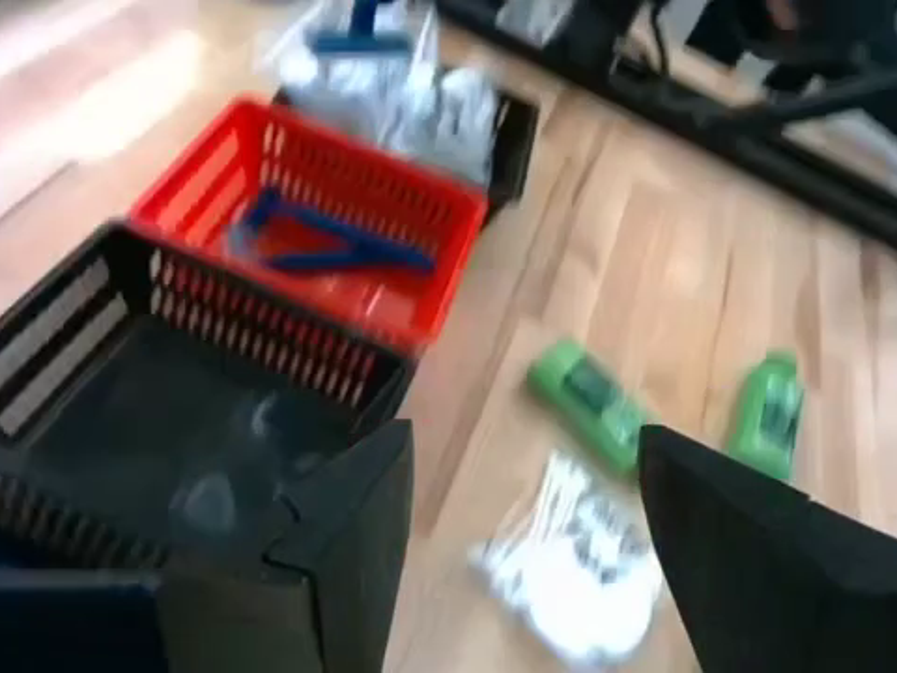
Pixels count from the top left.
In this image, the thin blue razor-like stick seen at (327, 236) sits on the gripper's left.
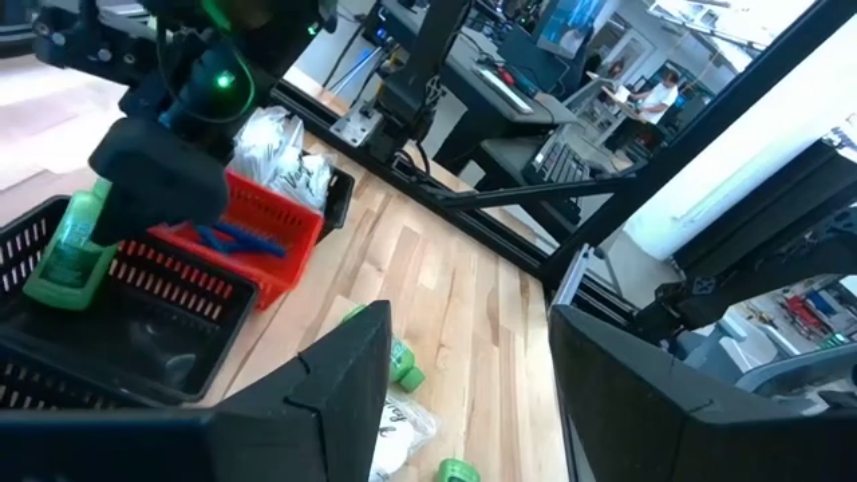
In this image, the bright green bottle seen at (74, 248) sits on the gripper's left.
